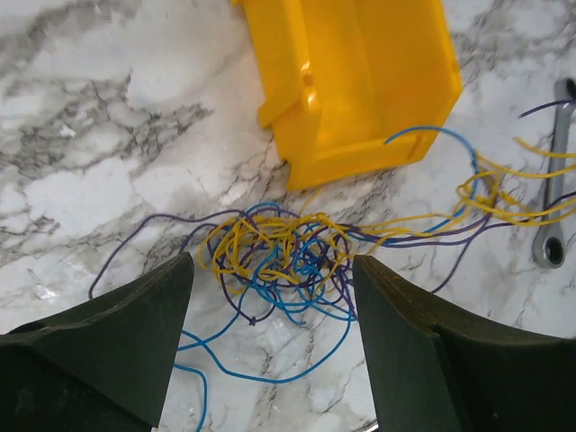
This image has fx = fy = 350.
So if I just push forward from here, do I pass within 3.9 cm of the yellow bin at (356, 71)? Nope.
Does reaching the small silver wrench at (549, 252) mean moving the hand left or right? Right.
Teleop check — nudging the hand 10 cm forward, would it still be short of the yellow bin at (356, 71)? Yep.
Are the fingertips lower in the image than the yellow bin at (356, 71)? Yep.
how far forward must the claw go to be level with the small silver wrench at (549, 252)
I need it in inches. 5 in.
